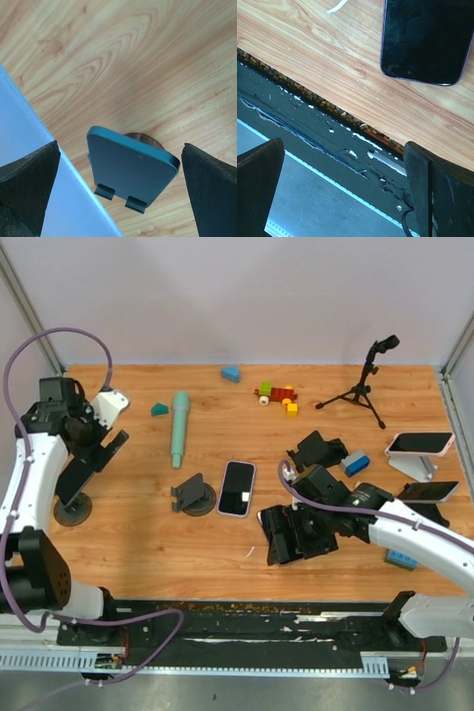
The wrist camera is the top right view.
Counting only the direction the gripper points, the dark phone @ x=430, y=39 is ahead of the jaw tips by 7.5 cm.
